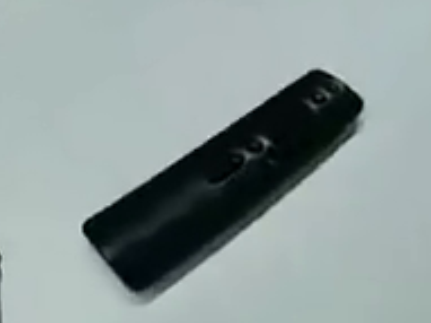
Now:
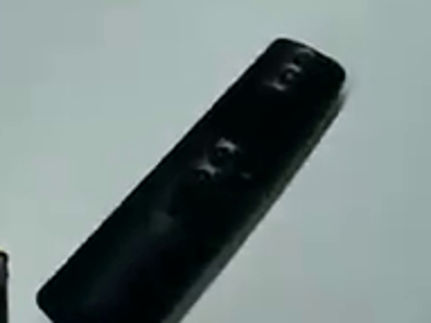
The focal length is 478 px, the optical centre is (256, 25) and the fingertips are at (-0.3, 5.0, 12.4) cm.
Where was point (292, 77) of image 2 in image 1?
[321, 100]
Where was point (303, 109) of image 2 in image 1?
[325, 126]
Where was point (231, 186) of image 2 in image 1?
[261, 169]
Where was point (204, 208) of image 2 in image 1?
[239, 180]
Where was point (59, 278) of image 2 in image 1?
[107, 213]
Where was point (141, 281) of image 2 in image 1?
[176, 225]
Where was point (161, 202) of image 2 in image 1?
[205, 170]
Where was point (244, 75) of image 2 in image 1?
[283, 91]
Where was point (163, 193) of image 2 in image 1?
[207, 164]
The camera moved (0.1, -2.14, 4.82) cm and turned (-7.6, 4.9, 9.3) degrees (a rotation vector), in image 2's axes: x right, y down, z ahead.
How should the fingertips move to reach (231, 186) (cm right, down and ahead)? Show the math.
Same point in image 1: (261, 169)
Lens distortion: small
Corrected for the turn = (261, 169) rotated by (7.6, -4.9, -9.3) degrees = (238, 103)
Parallax in y = 103 - 186 = -83 px
Pixels from centre = 103 - 25 = 78 px
Depth = (focal length * move down - pixels from centre * move ahead) / parallax = (478 * (-2.14) - 78 * 4.82) / (-83) = (-1022.92 - 375.96) / (-83) = -1398.88 / (-83) = 16.9 cm
Right of the camera ≈ -0.9 cm
Down from the camera ≈ 5.9 cm
Offset = (right, down, depth) - fingertips = (-0.9, 5.9, 16.9) - (-0.3, 5.0, 12.4) = (-0.6, 0.9, 4.5) cm
Between the fingers? no
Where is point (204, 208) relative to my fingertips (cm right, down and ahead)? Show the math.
Same point in image 1: (239, 180)
Lens distortion: noticeable, but triangulation still works here
Corrected for the turn = (239, 180) rotated by (7.6, -4.9, -9.3) degrees = (219, 117)
Parallax in y = 117 - 208 = -91 px
Pixels from centre = 117 - 25 = 92 px
Depth = (focal length * move down - pixels from centre * move ahead) / parallax = (478 * (-2.14) - 92 * 4.82) / (-91) = (-1022.92 - 443.44) / (-91) = -1466.36 / (-91) = 16.1 cm
Right of the camera ≈ -1.8 cm
Down from the camera ≈ 6.5 cm
Offset = (right, down, depth) - fingertips = (-1.8, 6.5, 16.1) - (-0.3, 5.0, 12.4) = (-1.5, 1.5, 3.7) cm
Between the fingers? no
